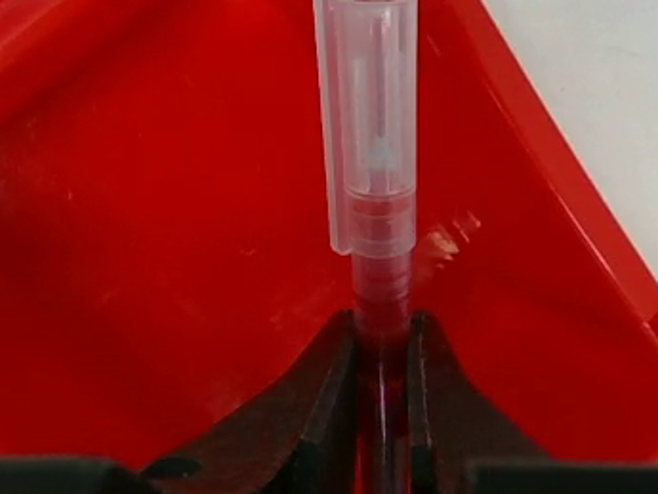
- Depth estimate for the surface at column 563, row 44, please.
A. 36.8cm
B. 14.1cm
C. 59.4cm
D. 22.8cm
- D.
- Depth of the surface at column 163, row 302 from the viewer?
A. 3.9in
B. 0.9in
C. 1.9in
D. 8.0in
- D.
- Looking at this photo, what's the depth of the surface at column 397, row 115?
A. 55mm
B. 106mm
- B.
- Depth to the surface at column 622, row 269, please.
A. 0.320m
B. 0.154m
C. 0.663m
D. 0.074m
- B.
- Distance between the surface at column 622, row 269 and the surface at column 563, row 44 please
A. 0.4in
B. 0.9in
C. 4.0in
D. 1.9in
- C.
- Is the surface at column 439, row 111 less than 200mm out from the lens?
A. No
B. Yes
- B.
